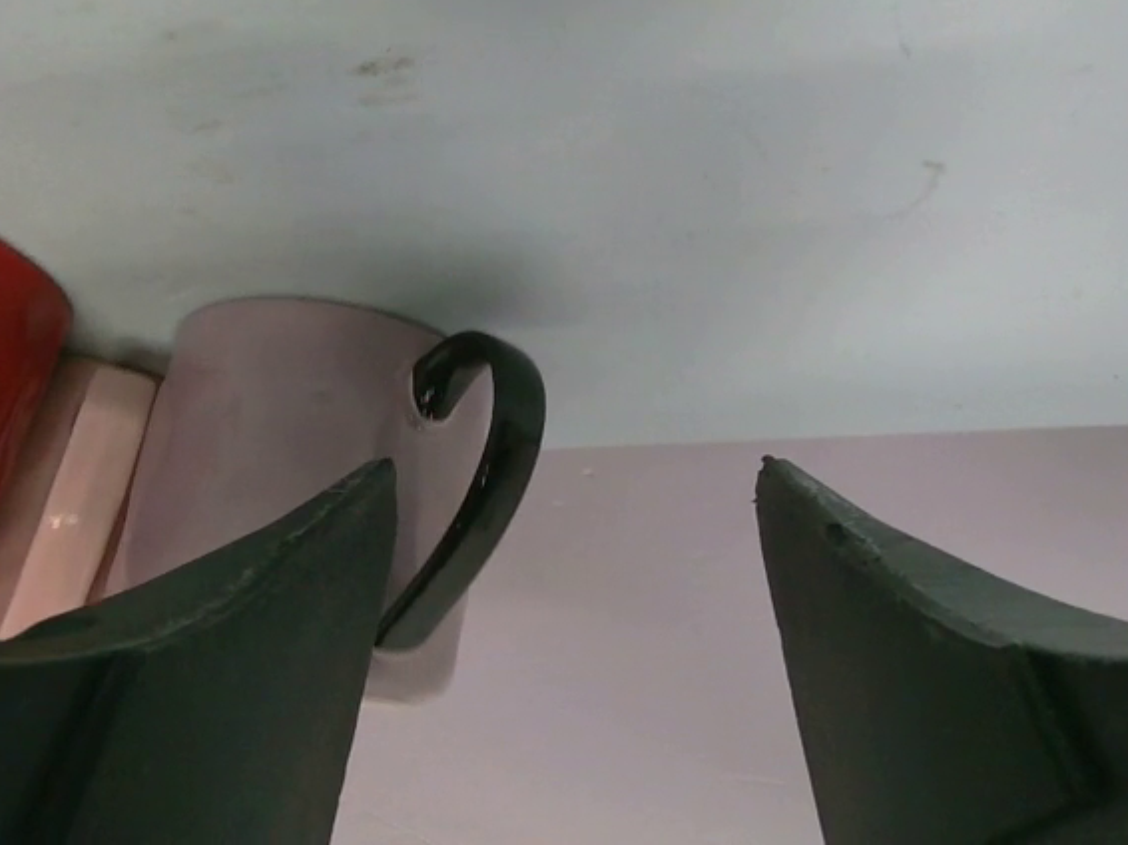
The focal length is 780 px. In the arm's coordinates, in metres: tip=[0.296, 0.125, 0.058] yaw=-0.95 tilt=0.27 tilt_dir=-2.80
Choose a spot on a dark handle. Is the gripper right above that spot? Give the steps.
Dark handle: pixel (449, 367)
Where the gripper would land: (592, 260)
Error right in the image: about -0.034 m
Error up in the image: about -0.026 m
Image right, in the arm's axes = (cos(yaw), sin(yaw)) = (cos(-0.95), sin(-0.95)) = (0.582, -0.813)
Image up, in the arm's axes = (-sin(yaw), cos(yaw)) = (0.813, 0.582)
Move = error right * image right + error up * image up = -0.034 * (0.582, -0.813) + (-0.026) * (0.813, 0.582) = (-0.041, 0.013) m
Target = tip + move = (0.296, 0.125) + (-0.041, 0.013) = (0.255, 0.138) m
Distance to move = sqrt((-0.041)^2 + 0.013^2) = 0.043 m
Lined up (within 0.02 m)? 0.043 >= 0.02, so no
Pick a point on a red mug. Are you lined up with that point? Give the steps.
Red mug: pixel (6, 311)
Where the gripper would land: (592, 260)
Error right in the image: about -0.131 m
Error up in the image: about -0.007 m
Image right, in the arm's axes = (cos(yaw), sin(yaw)) = (cos(-0.95), sin(-0.95)) = (0.582, -0.813)
Image up, in the arm's axes = (-sin(yaw), cos(yaw)) = (0.813, 0.582)
Move = error right * image right + error up * image up = -0.131 * (0.582, -0.813) + (-0.007) * (0.813, 0.582) = (-0.082, 0.102) m
Target = tip + move = (0.296, 0.125) + (-0.082, 0.102) = (0.214, 0.227) m
Distance to move = sqrt((-0.082)^2 + 0.102^2) = 0.131 m
Lined up (within 0.02 m)? 0.131 >= 0.02, so no
